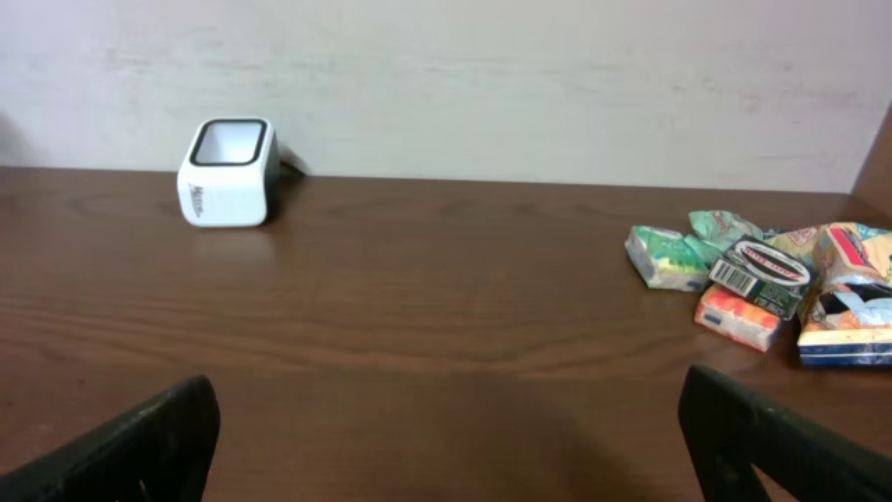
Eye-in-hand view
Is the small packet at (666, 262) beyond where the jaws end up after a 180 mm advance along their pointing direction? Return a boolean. True
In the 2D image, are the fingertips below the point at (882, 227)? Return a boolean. True.
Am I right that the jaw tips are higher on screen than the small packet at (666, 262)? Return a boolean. False.
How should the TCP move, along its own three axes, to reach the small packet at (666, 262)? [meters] Move 0.201 m to the right, 0.109 m down and 0.294 m forward.
